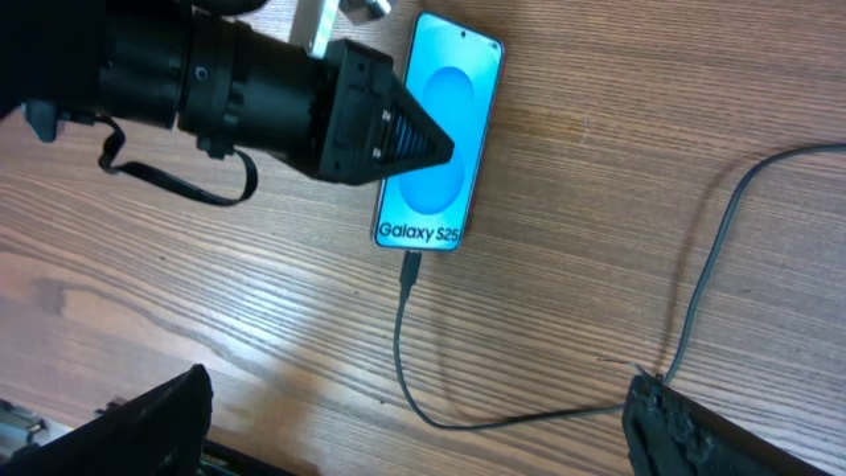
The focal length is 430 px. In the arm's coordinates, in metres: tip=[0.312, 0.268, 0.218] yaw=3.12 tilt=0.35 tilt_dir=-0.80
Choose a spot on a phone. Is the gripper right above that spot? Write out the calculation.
Phone: pixel (454, 68)
Going straight down, the gripper lands at: (500, 230)
Error right in the picture ≈ -0.031 m
Error up in the picture ≈ 0.108 m
Picture right, in the arm's axes = (cos(yaw), sin(yaw)) = (cos(3.12), sin(3.12)) = (-1.000, 0.022)
Picture up, in the arm's axes = (-sin(yaw), cos(yaw)) = (-0.022, -1.000)
Move = error right · picture right + error up · picture up = -0.031 · (-1.000, 0.022) + 0.108 · (-0.022, -1.000) = (0.029, -0.109) m
Goal = tip + move = (0.312, 0.268) + (0.029, -0.109) = (0.341, 0.159) m
Length of the move = √(0.029² + (-0.109)²) = 0.113 m
Lined up (within 0.02 m)? 0.113 ≥ 0.02, so no
